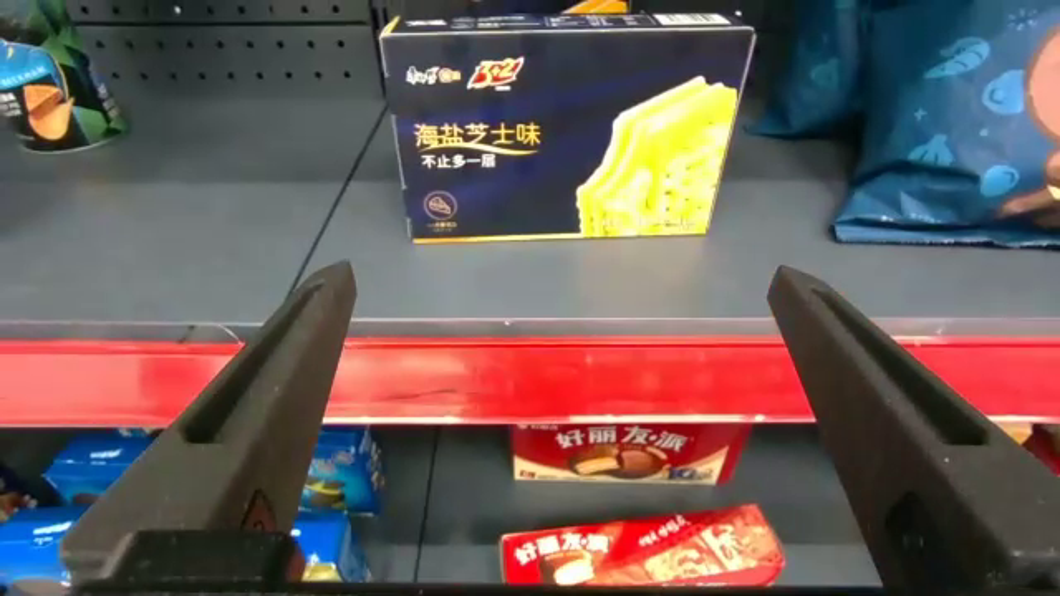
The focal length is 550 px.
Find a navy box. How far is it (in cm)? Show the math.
Location: (563, 123)
Edges: (392, 128), (736, 118)
Span in pixels = sqrt((736 - 392)^2 + (128 - 118)^2) = 344 px
Actual span ≈ 17.9 cm
Depth = focal length * actual span / span in pixels = 550 * 17.9 / 344 = 28.6 cm
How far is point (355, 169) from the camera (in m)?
0.36
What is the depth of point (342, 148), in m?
0.39
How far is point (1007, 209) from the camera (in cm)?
27.6
